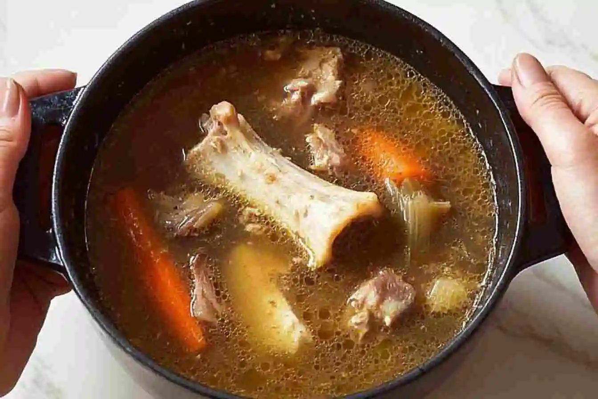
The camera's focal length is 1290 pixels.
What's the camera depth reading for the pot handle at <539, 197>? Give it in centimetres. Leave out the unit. 68.0
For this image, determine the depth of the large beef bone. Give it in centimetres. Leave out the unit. 69.5
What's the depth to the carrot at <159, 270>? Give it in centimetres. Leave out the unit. 68.6
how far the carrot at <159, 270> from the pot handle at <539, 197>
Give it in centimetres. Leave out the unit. 20.4
